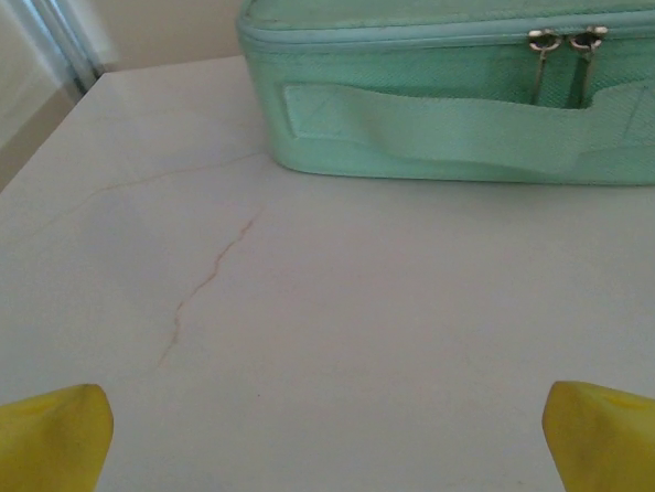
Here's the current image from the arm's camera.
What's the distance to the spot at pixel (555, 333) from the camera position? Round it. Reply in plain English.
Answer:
Somewhere near 18 cm.
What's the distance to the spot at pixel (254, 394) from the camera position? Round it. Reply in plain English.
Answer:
Somewhere near 18 cm.
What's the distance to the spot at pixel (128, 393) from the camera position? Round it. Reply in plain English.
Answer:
Somewhere near 19 cm.
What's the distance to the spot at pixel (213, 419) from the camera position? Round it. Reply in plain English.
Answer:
Somewhere near 17 cm.
